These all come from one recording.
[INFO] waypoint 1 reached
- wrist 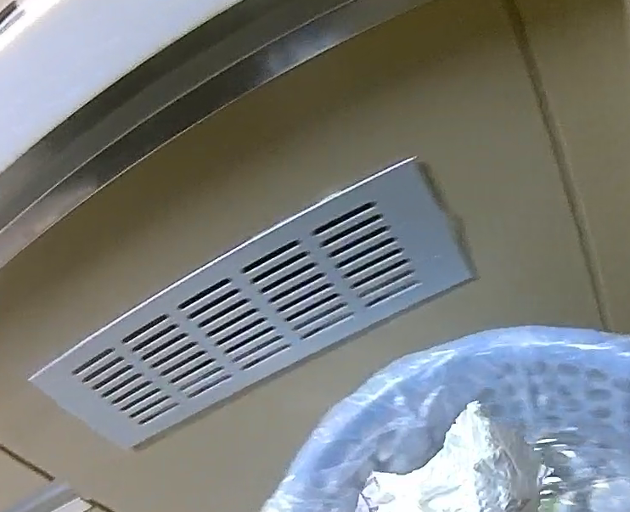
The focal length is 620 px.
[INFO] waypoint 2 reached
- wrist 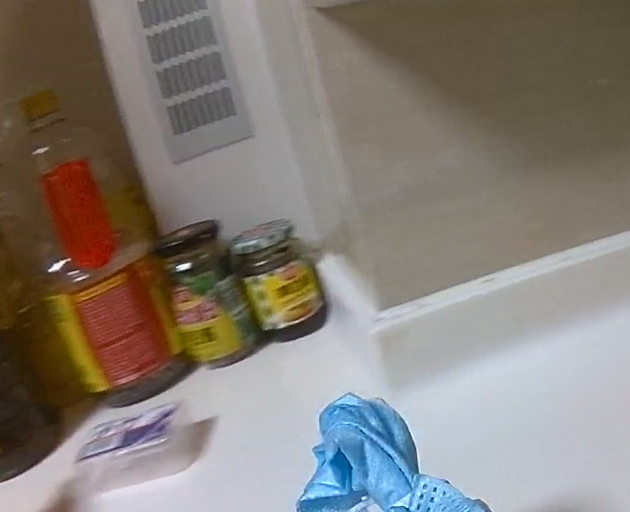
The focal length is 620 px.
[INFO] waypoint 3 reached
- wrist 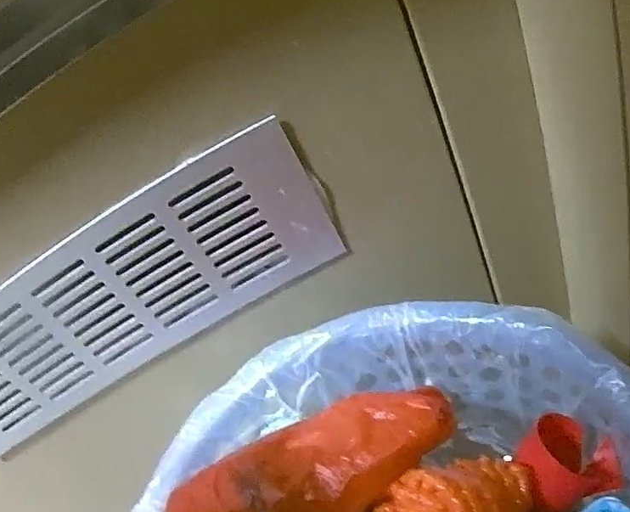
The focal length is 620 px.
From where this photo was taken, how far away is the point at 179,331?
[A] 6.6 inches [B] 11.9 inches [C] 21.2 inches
[B]
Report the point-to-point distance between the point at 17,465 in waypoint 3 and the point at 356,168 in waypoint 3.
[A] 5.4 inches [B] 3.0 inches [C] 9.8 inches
[C]
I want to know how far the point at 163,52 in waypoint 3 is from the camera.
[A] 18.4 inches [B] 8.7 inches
[B]
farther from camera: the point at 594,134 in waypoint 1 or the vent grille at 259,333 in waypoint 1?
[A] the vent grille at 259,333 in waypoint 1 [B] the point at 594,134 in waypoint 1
[A]
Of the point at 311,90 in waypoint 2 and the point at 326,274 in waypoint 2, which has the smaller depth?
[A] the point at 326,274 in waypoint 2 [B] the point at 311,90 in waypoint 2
[B]
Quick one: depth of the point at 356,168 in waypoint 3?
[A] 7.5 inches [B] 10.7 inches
[B]
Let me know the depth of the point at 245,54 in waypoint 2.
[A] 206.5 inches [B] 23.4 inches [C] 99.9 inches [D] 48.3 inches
[B]
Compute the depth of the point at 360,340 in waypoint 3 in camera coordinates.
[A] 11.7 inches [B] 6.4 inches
[A]
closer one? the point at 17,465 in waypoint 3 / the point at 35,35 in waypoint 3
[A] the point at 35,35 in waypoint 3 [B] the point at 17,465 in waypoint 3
[A]
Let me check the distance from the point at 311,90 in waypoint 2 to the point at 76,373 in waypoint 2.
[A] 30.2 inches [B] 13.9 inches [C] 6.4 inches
[B]
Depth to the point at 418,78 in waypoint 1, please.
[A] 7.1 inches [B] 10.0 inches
[B]
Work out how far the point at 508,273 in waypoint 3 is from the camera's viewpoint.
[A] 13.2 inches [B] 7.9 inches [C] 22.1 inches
[A]
